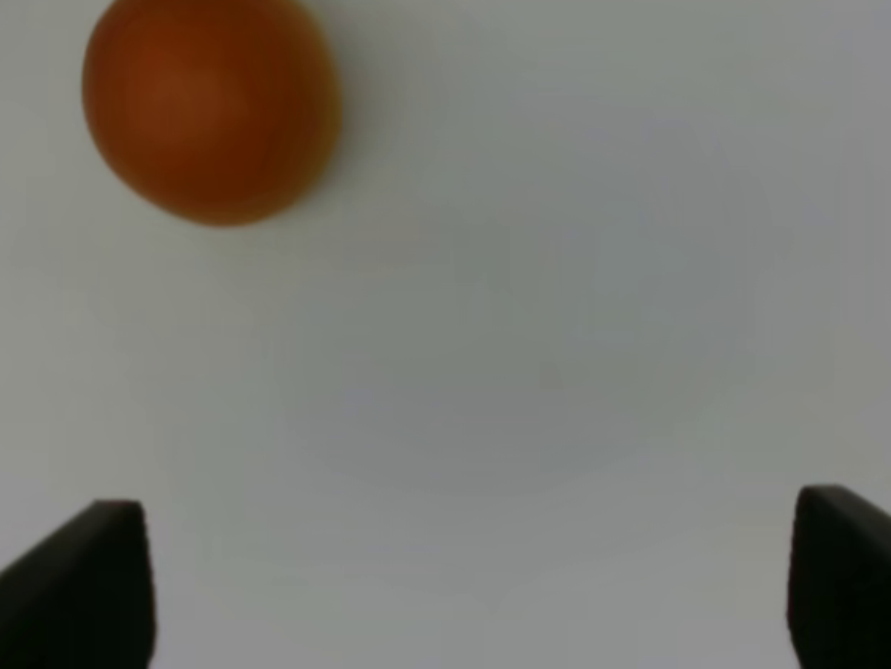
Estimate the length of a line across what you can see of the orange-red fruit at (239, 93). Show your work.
True size ≈ 6.5 cm
Edges: (83, 93), (338, 93)
Apparent size = 338 − 83 = 255 px
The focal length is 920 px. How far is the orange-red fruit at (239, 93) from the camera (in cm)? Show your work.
Depth = focal length × true size ÷ apparent size = 920 × 6.5 ÷ 255 = 23.5 cm
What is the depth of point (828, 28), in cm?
28.2
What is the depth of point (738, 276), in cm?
28.1
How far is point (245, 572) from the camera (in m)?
0.28
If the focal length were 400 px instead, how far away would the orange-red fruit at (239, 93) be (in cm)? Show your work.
Depth = focal length × true size ÷ apparent size = 400 × 6.5 ÷ 255 = 10.2 cm
